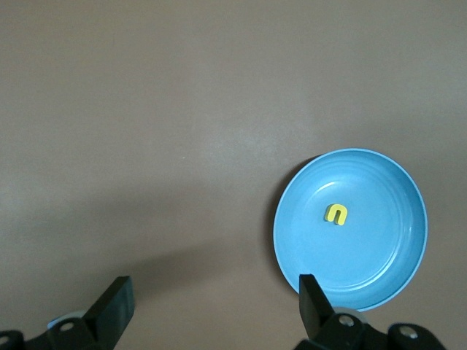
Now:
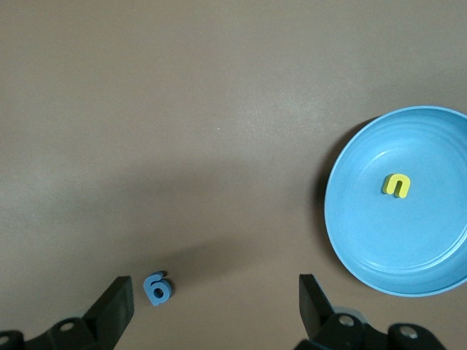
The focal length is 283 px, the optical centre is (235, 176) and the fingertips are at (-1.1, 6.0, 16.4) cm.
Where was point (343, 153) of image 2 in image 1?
[291, 184]
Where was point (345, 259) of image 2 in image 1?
[291, 279]
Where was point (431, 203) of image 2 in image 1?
[365, 231]
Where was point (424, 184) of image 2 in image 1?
[359, 214]
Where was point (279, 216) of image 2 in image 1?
[234, 238]
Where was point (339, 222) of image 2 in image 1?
[287, 245]
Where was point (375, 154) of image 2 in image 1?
[319, 186]
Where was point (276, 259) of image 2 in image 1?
[231, 277]
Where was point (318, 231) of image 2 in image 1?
[268, 253]
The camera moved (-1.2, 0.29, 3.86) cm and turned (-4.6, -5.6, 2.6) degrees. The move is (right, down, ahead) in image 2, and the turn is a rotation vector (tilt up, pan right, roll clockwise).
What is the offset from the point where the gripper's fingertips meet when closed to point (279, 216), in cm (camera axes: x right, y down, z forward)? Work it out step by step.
Same point in image 1: (234, 238)
Lens distortion: small
With the camera's turn undone = (234, 238) rotated by (4.6, 5.6, -2.6) degrees = (264, 214)
Disparity in x = 264 - 279 = -15 px
Pixels from centre = 264 - 235 = 29 px
Depth = (focal length * move right - pixels from centre * move ahead) / disparity = (283 * (-1.2) - 29 * 3.86) / (-15) = (-339.6 - 111.94) / (-15) = -451.54 / (-15) = 30.1 cm
Right of the camera = (x - centre x) * depth / focal length = (279 - 235) * 30.1 / 283 = 4.7 cm
Down from the camera = (y - centre y) * depth / focal length = (216 - 176) * 30.1 / 283 = 4.3 cm
From the fingertips = (right, down, depth) - fingertips = (4.7, 4.3, 30.1) - (-1.1, 6.0, 16.4) = (5.8, -1.7, 13.7) cm
Would the fingertips close on that exact spot? no
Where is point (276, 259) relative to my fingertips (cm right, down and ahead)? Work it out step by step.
Same point in image 1: (231, 277)
Lens distortion: small
With the camera's turn undone = (231, 277) rotated by (4.6, 5.6, -2.6) degrees = (262, 252)
Disparity in x = 262 - 276 = -14 px
Pixels from centre = 262 - 235 = 27 px
Depth = (focal length * move right - pixels from centre * move ahead) / disparity = (283 * (-1.2) - 27 * 3.86) / (-14) = (-339.6 - 104.22) / (-14) = -443.82 / (-14) = 31.7 cm
Right of the camera = (x - centre x) * depth / focal length = (276 - 235) * 31.7 / 283 = 4.6 cm
Down from the camera = (y - centre y) * depth / focal length = (259 - 176) * 31.7 / 283 = 9.3 cm
From the fingertips = (right, down, depth) - fingertips = (4.6, 9.3, 31.7) - (-1.1, 6.0, 16.4) = (5.7, 3.3, 15.3) cm
Would the fingertips close on that exact spot? no
